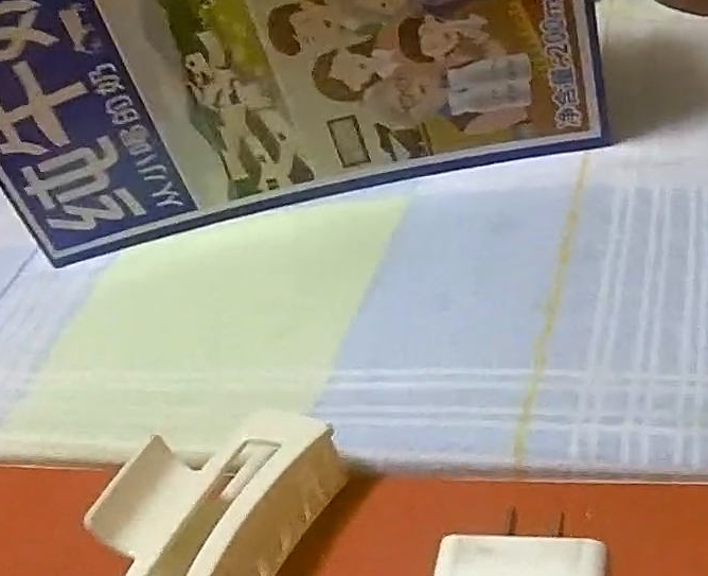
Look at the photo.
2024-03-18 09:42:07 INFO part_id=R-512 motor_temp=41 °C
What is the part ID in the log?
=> R-512
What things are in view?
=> A printed carton, checked cloth, cream clip and white plug.
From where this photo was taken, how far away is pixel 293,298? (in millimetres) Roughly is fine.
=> Around 309 mm
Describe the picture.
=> A printed carton with Chinese writing lies on a pale checked cloth, with a cream claw-style clip and a white plug on an orange-red surface in front.
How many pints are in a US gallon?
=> There are 8 US pints in a US gallon.
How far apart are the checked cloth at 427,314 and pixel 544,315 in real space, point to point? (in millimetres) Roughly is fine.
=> Around 41 mm
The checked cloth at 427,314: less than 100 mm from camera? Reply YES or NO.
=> NO
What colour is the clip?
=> The clip is cream.
